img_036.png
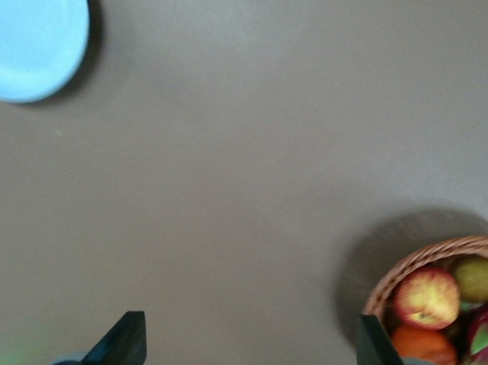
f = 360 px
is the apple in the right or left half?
right
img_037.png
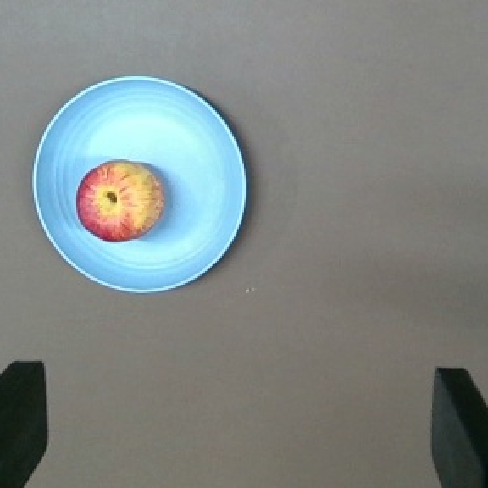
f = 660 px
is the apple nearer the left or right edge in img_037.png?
left
